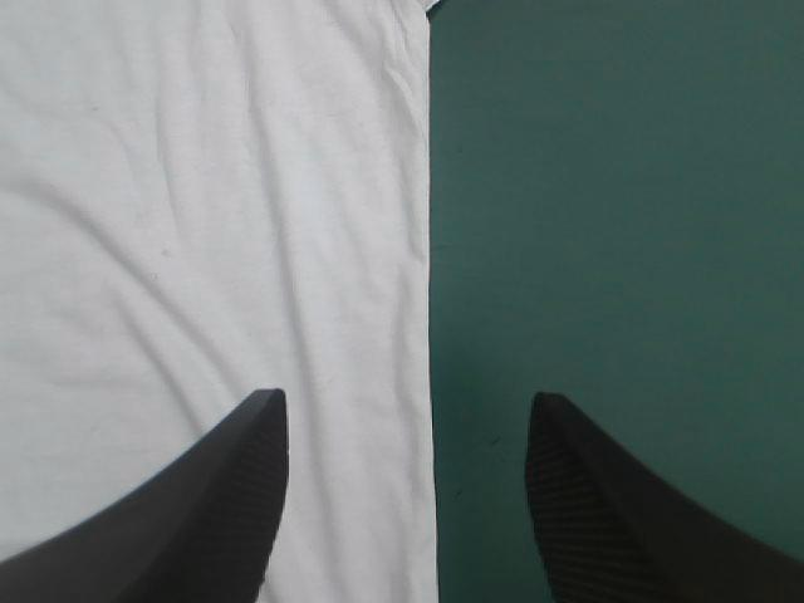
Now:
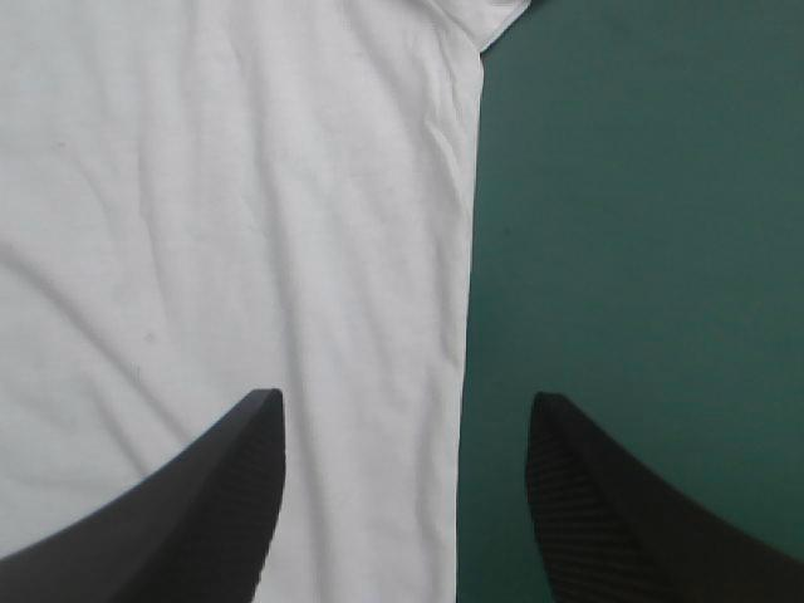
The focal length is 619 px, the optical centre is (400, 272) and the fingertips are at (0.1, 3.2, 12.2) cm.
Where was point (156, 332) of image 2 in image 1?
[171, 248]
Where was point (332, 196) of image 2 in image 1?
[313, 132]
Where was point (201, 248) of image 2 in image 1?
[207, 180]
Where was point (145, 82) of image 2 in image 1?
[160, 56]
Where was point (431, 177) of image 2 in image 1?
[393, 110]
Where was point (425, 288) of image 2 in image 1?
[393, 201]
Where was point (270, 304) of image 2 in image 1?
[266, 222]
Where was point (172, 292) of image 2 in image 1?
[184, 216]
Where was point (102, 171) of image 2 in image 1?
[126, 126]
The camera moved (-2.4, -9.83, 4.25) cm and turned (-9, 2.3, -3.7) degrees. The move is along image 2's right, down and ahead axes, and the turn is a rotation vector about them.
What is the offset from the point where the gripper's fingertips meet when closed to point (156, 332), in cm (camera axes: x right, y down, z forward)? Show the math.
Same point in image 1: (171, 248)
Lens distortion: small
With the camera's turn undone = (171, 248) rotated by (9, -2.3, 3.7) degrees = (142, 132)
Parallax in y = 132 - 332 = -200 px
Pixels from centre = 132 - 272 = -140 px
Depth = (focal length * move down - pixels from centre * move ahead) / parallax = (619 * (-9.83) - (-140) * 4.25) / (-200) = (-6084.77 - (-595)) / (-200) = -5489.77 / (-200) = 27.4 cm
Right of the camera = (x - centre x) * depth / focal length = (156 - 400) * 27.4 / 619 = -10.8 cm
Down from the camera = (y - centre y) * depth / focal length = (332 - 272) * 27.4 / 619 = 2.7 cm
Offset = (right, down, depth) - fingertips = (-10.8, 2.7, 27.4) - (0.1, 3.2, 12.2) = (-10.9, -0.5, 15.2) cm
If I closed now, would that point be between the fingertips? no
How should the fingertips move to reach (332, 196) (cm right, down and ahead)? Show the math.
Same point in image 1: (313, 132)
Lens distortion: small
With the camera's turn undone = (313, 132) rotated by (9, -2.3, 3.7) degrees = (295, 17)
Parallax in y = 17 - 196 = -179 px
Pixels from centre = 17 - 272 = -255 px
Depth = (focal length * move down - pixels from centre * move ahead) / parallax = (619 * (-9.83) - (-255) * 4.25) / (-179) = (-6084.77 - (-1083.75)) / (-179) = -5001.02 / (-179) = 27.9 cm
Right of the camera = (x - centre x) * depth / focal length = (332 - 400) * 27.9 / 619 = -3.1 cm
Down from the camera = (y - centre y) * depth / focal length = (196 - 272) * 27.9 / 619 = -3.4 cm
Offset = (right, down, depth) - fingertips = (-3.1, -3.4, 27.9) - (0.1, 3.2, 12.2) = (-3.2, -6.6, 15.7) cm
If I closed now, would that point be between the fingertips? no
